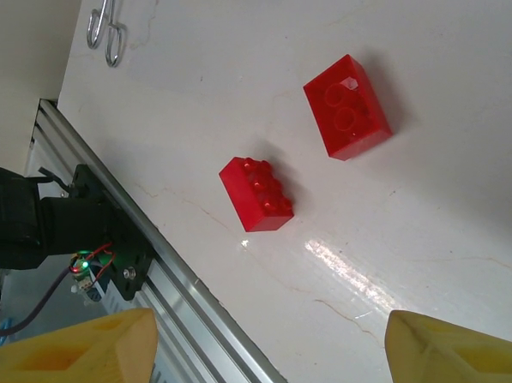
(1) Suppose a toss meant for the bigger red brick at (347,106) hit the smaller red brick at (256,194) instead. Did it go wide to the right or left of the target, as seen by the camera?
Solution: left
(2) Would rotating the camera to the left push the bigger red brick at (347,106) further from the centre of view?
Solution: yes
